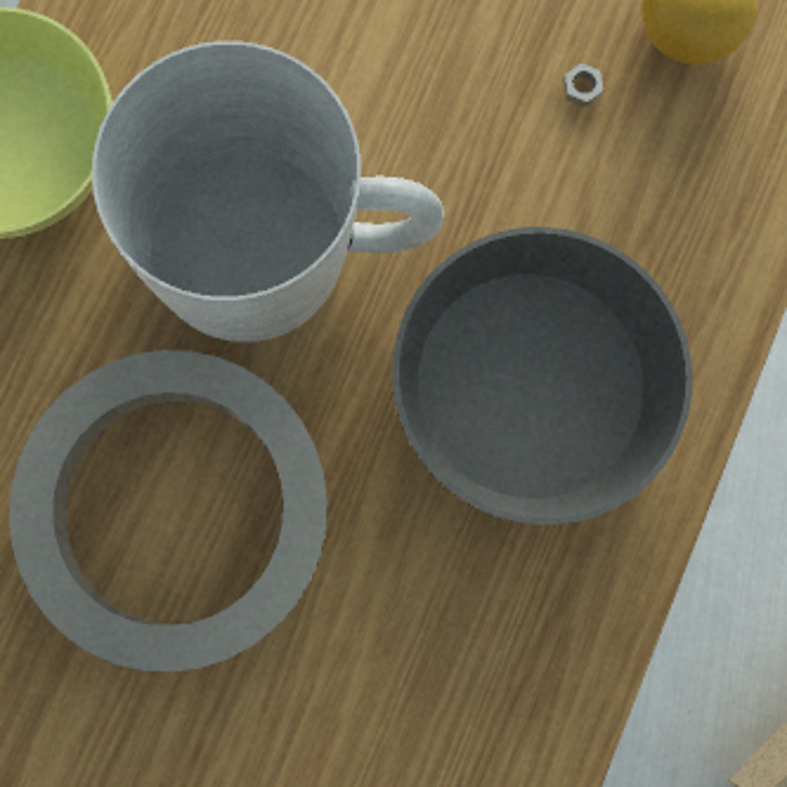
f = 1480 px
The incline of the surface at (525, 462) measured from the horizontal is 0 degrees.
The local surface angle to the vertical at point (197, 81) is 2 degrees.
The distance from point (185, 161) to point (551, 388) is 15.0 centimetres.
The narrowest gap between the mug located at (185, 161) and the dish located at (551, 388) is 0.8 centimetres.
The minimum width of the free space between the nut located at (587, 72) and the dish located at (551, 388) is 6.1 centimetres.
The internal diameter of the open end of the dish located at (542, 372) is 9.3 centimetres.
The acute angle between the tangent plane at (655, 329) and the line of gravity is 14 degrees.
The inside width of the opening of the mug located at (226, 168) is 7.6 centimetres.
